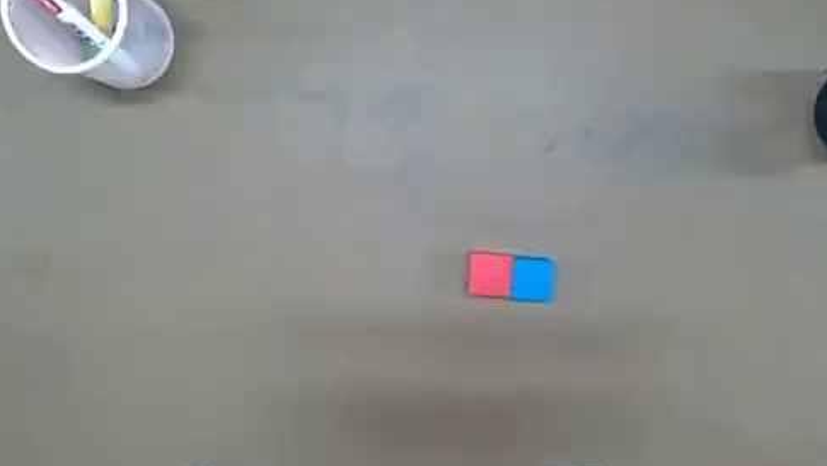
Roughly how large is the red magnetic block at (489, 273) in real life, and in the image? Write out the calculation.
Actual span ≈ 3.6 cm
Edge pixels: (488, 295), (491, 252)
Span in pixels = √((491 − 488)² + (295 − 252)²) = 43 px
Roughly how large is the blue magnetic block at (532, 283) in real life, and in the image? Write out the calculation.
Actual span ≈ 3.6 cm
Edge pixels: (532, 258), (532, 301)
Span in pixels = 301 − 258 = 43 px
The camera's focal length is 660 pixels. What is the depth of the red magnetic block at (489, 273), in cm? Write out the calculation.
Depth = focal length × actual span ÷ span in pixels = 660 × 3.6 ÷ 43 = 55.3 cm
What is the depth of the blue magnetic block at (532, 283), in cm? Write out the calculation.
Depth = focal length × actual span ÷ span in pixels = 660 × 3.6 ÷ 43 = 55.3 cm
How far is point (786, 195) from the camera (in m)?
0.578
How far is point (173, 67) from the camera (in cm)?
56.3
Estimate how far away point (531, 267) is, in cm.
54.9
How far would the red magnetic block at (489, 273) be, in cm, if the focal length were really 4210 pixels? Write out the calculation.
Depth = focal length × actual span ÷ span in pixels = 4210 × 3.6 ÷ 43 = 352.5 cm
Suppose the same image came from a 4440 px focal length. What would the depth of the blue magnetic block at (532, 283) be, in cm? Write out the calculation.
Depth = focal length × actual span ÷ span in pixels = 4440 × 3.6 ÷ 43 = 371.7 cm
